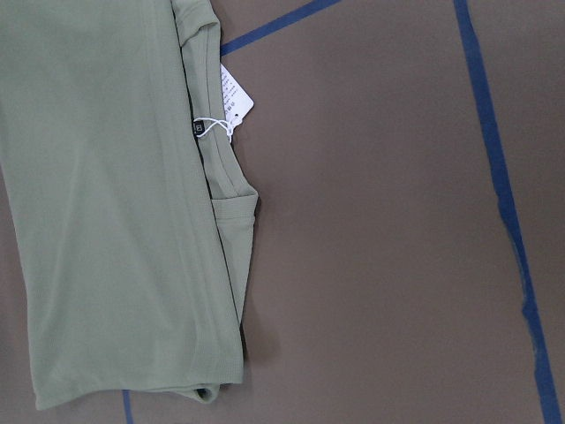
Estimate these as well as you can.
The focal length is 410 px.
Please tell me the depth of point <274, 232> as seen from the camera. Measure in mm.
In camera coordinates, point <274, 232> has a depth of 349 mm.

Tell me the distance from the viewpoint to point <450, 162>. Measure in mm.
Looking through the camera, point <450, 162> is about 285 mm away.

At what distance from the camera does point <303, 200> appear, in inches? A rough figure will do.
Looking through the camera, point <303, 200> is about 13 in away.

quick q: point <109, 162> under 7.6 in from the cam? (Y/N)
N

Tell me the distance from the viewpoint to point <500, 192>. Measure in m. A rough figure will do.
Along the camera's viewing axis, point <500, 192> is 0.27 m out.

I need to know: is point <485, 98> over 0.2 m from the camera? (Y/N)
Y

